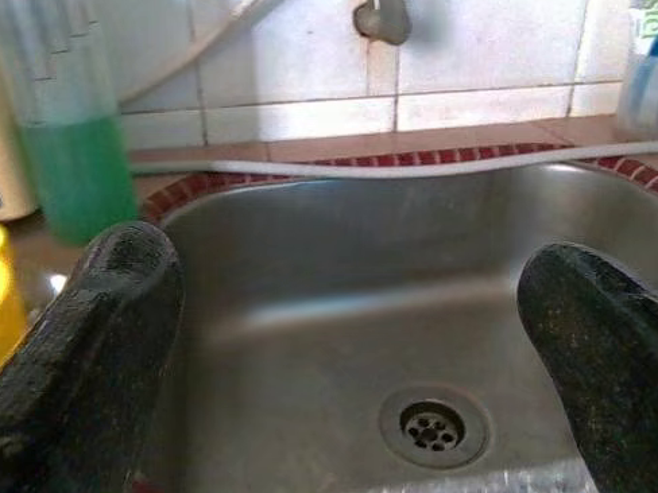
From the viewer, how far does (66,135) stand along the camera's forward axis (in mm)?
321

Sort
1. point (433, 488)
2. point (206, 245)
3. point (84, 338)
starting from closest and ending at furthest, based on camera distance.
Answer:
point (84, 338)
point (433, 488)
point (206, 245)

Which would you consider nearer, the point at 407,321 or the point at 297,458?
the point at 297,458

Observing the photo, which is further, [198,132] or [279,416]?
[198,132]

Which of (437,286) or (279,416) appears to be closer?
(279,416)

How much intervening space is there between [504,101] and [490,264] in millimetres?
172

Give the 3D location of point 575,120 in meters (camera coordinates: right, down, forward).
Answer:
(0.258, -0.132, 0.573)

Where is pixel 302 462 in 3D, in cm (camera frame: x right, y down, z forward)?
(-1.9, 15.7, 40.0)

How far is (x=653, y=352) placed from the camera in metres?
0.069

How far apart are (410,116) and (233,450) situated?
355 millimetres

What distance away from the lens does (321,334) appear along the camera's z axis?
51.1 cm

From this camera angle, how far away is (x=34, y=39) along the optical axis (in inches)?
11.55

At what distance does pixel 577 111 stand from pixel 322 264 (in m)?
0.326

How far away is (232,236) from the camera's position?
1.541 feet

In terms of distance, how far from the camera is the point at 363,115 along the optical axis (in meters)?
0.544

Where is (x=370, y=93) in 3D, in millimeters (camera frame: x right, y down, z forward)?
(41, -150, 536)

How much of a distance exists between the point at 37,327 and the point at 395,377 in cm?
42.6

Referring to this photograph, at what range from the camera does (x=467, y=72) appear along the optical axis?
0.544 metres

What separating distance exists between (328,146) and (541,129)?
218 mm

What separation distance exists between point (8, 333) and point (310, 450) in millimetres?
260

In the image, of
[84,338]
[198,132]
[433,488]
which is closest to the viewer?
[84,338]

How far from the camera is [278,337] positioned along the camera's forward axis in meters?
0.504

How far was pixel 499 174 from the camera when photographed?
0.496 m
